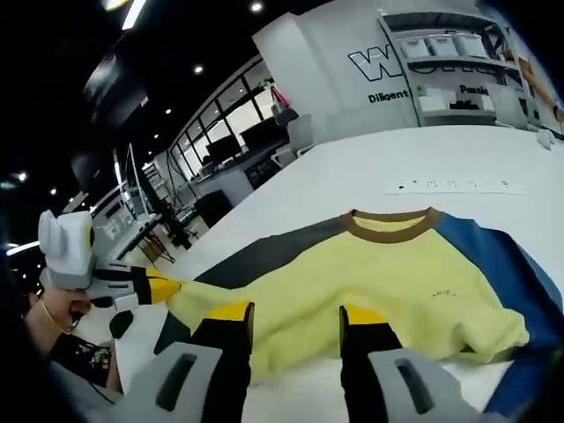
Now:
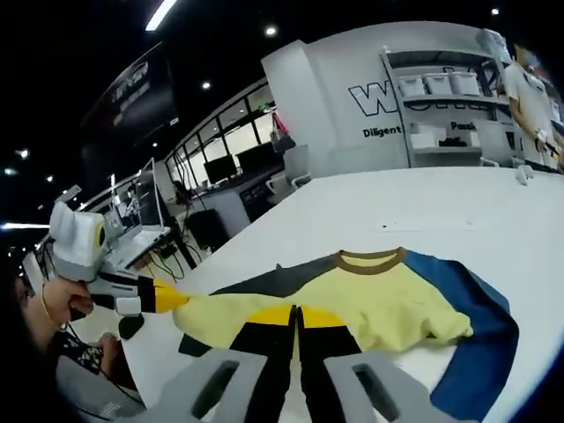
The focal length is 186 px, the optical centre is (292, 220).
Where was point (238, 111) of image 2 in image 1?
[237, 91]
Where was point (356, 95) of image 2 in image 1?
[357, 61]
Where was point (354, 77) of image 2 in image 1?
[353, 44]
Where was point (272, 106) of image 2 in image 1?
[272, 81]
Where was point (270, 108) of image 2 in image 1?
[269, 84]
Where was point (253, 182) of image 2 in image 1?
[258, 158]
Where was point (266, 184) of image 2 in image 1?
[271, 159]
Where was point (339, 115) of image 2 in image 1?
[341, 82]
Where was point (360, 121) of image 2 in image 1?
[364, 87]
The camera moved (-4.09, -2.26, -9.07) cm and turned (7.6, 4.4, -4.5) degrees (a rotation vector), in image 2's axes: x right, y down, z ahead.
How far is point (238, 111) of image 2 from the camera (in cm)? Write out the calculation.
Match in image 1: (237, 91)
Lens distortion: too large to triangulate
Depth by eye ≈ 343.3 cm
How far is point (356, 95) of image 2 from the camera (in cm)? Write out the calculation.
Match in image 1: (357, 61)
Lens distortion: too large to triangulate
Depth by eye ≈ 200.6 cm
